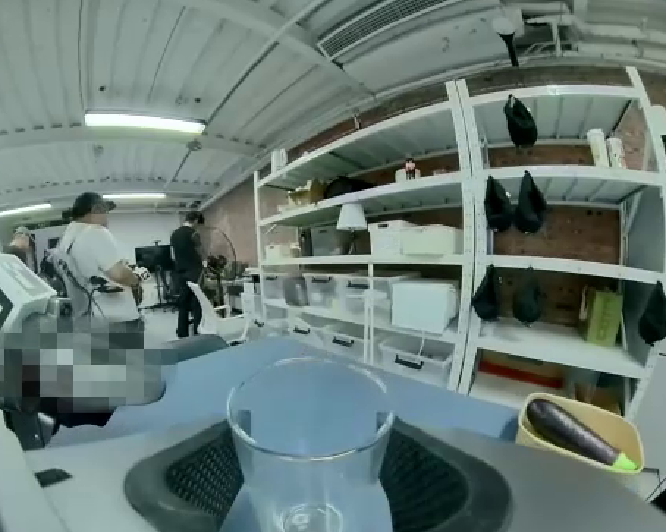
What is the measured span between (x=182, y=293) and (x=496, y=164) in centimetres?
354.0

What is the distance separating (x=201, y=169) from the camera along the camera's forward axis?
12.492 feet

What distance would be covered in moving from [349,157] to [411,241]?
3.320 ft

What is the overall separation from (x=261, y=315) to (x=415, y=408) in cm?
229.6

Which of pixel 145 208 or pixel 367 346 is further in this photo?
pixel 145 208

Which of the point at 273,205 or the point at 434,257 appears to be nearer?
the point at 434,257

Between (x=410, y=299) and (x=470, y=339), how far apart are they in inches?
15.06

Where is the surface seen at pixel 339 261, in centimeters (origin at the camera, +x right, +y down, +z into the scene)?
(4.8, -3.3, 159.6)

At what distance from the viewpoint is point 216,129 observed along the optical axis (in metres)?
2.669

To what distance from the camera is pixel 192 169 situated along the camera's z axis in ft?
12.187

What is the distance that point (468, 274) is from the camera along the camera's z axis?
1043 mm

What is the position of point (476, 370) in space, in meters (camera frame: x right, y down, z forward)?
(0.957, 0.641, 1.228)

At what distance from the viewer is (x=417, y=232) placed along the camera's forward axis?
1.165 meters

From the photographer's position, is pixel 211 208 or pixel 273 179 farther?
pixel 211 208

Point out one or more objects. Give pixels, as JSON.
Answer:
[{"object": "clear drinking glass", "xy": [310, 457]}, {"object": "long purple eggplant", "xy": [572, 433]}]

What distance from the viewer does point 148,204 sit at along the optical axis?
14.822ft

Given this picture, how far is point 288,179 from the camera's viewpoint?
2.131 meters

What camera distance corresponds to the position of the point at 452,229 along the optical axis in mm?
1137
